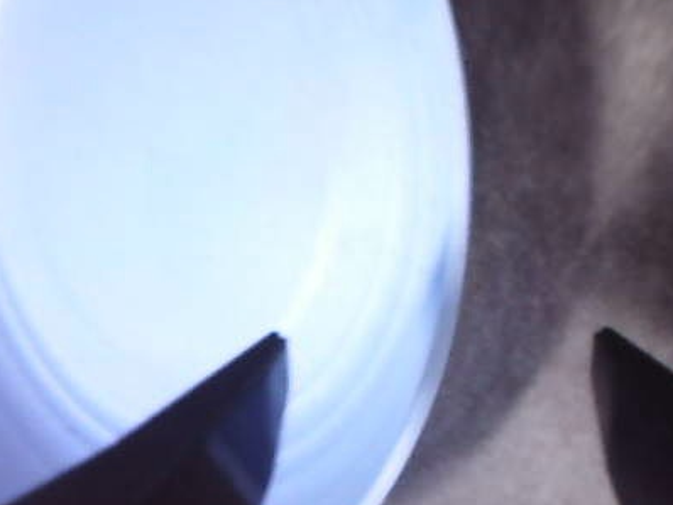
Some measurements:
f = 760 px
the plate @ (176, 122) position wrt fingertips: Left by 6.1 cm; up by 1.9 cm; forward by 6.4 cm
